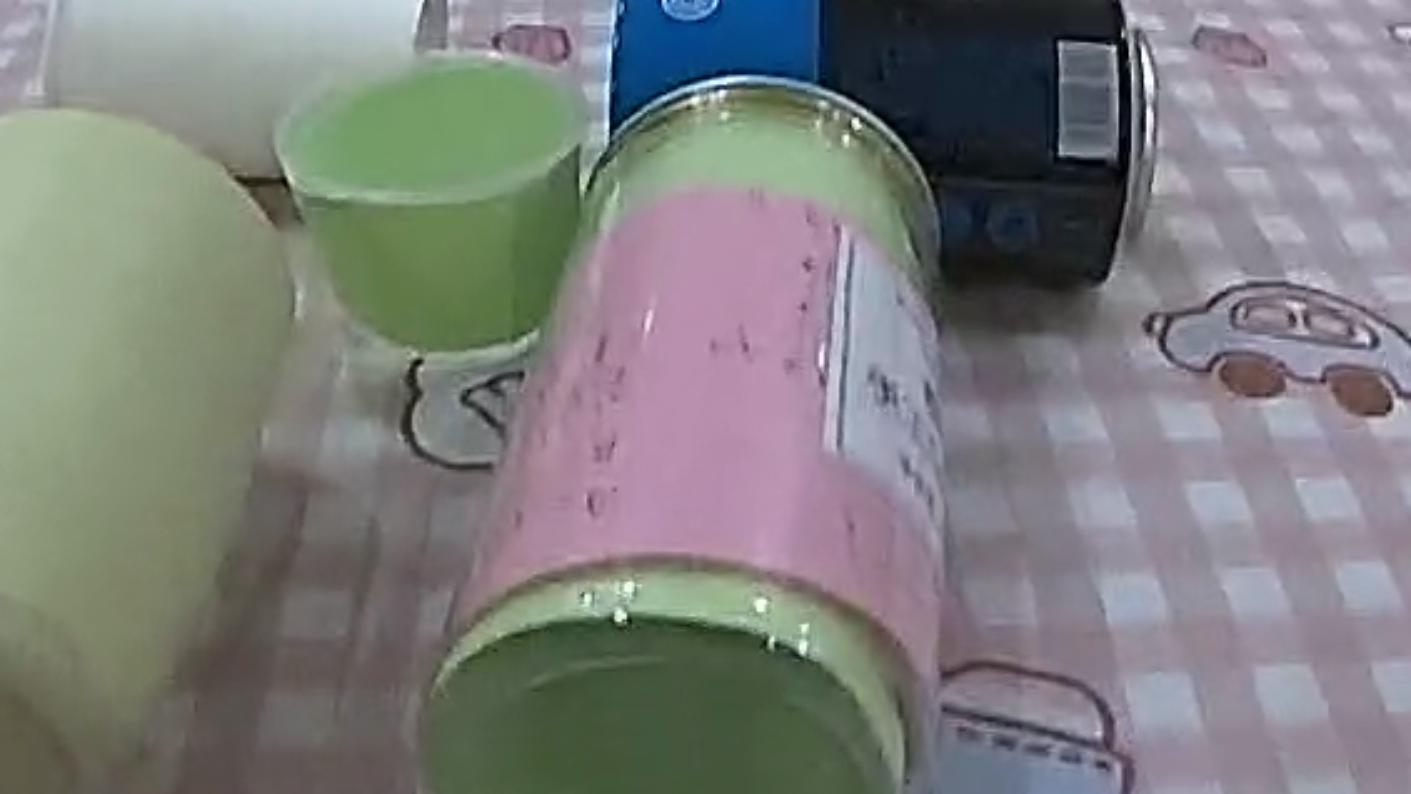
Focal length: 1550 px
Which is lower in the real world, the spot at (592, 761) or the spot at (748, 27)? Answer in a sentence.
The spot at (592, 761) is lower.
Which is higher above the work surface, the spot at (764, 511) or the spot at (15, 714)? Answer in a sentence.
The spot at (764, 511) is higher.
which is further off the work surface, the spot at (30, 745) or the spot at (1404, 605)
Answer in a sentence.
It's the spot at (30, 745).
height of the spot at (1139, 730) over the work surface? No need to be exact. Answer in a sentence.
Its height is 0.00 metres.
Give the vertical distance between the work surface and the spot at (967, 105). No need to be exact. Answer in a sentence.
It's 0.05 metres up.
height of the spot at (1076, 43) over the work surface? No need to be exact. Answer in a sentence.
It's 0.06 metres up.
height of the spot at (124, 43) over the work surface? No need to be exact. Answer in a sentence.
Its height is 0.05 metres.
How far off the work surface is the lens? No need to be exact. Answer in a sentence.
The camera is at 0.19 metres.
